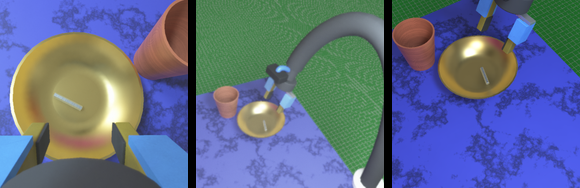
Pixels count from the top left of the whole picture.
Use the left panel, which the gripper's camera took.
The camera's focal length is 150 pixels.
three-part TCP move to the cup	Right by 139 mm, up by 89 mm, forward by 107 mm.
